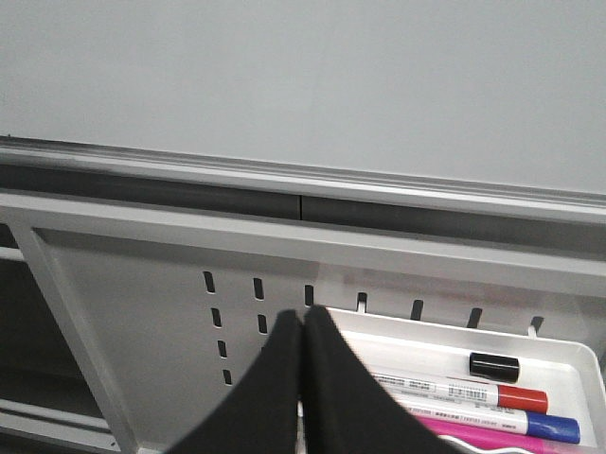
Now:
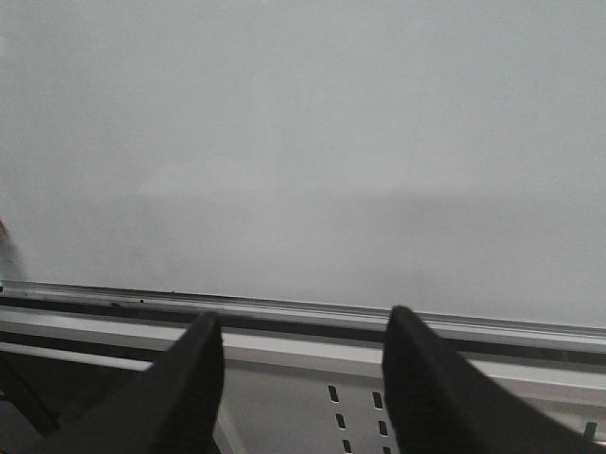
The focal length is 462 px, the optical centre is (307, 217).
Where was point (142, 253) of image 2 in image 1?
out of view
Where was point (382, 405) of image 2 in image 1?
[262, 295]
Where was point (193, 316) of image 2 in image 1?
[35, 172]
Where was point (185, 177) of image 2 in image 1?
out of view
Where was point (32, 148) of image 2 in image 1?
out of view
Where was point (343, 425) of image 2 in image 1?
[219, 322]
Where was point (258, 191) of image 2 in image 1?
out of view
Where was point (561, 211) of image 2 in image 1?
[479, 19]
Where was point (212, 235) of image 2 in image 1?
[56, 46]
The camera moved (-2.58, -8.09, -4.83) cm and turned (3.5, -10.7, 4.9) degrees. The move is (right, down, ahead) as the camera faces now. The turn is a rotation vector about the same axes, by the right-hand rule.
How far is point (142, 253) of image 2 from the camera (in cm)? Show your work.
Match in image 1: out of view, so can't triangulate
Depth ≈ 36.5 cm
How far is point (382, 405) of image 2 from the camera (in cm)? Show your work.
Match in image 1: (262, 295)
Lens distortion: small
With the camera's turn undone = (262, 295) rotated by (-3.5, 10.7, -4.9) degrees = (357, 324)
Shift in y = 324 − 405 = -81 px
Pixels from centre = 324 − 217 = 107 px
Depth = (focal length × move down − pixels from centre × move ahead) / shift = (462 × (-8.09) − 107 × (-4.83)) / (-81) = (-3737.58 − (-516.81)) / (-81) = -3220.77 / (-81) = 39.8 cm
